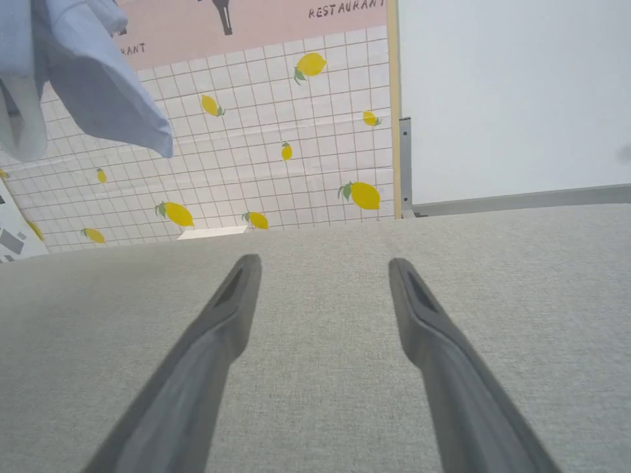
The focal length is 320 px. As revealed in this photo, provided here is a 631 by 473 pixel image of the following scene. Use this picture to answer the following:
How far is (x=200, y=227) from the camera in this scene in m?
0.965

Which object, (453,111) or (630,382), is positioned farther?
(453,111)

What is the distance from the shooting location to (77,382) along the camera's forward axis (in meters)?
0.243

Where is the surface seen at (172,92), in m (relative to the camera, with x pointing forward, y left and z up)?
(0.783, 0.351, 0.355)

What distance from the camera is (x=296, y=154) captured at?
2.703ft

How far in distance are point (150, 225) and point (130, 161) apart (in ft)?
0.655

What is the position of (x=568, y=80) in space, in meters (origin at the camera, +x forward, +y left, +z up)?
(0.817, -0.652, 0.403)

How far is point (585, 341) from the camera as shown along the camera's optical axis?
0.213 m

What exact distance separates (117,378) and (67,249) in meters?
1.081

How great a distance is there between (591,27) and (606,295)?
87.3 centimetres

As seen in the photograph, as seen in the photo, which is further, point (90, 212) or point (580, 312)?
point (90, 212)

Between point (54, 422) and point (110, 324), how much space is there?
0.099m

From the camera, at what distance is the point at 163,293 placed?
1.099 ft

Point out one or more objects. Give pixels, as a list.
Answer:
- garment (22, 72)

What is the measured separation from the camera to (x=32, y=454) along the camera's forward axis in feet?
0.640

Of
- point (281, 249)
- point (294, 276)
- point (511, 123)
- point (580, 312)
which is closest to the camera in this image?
point (580, 312)

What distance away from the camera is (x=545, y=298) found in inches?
9.91

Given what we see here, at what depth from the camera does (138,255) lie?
0.436 metres
